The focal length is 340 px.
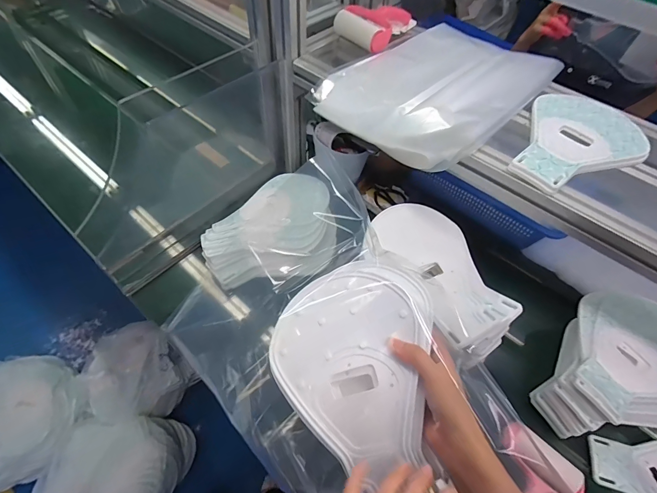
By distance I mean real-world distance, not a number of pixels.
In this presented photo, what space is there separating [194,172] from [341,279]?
4.535 ft

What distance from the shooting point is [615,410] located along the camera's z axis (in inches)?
18.39

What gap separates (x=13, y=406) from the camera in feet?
3.265

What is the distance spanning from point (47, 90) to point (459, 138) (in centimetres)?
273.3

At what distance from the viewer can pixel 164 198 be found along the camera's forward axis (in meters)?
1.611

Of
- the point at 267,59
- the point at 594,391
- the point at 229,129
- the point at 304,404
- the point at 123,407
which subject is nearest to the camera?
the point at 304,404

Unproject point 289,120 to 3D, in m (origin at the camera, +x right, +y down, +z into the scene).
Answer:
(-0.084, -0.274, 0.741)

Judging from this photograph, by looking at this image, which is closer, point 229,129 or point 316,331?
point 316,331

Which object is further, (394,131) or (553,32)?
(553,32)

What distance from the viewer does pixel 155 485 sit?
3.273 ft

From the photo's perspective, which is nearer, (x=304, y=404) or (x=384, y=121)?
(x=304, y=404)

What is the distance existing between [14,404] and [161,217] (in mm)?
905

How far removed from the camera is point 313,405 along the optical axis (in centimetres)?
36.5

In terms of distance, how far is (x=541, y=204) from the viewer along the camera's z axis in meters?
0.478

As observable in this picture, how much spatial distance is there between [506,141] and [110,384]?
1.295 metres

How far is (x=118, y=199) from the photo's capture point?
5.622 ft

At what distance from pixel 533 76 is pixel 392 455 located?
65.9 centimetres

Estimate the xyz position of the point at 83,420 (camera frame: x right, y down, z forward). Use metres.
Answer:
(-0.820, 0.582, 1.139)

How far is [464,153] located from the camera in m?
0.501

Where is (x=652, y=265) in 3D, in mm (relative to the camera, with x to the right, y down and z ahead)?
(406, 24, 426)

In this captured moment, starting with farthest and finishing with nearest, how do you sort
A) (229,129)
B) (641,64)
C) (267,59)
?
(229,129), (641,64), (267,59)

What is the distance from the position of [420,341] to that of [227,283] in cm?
43.3

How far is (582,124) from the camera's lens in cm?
54.0
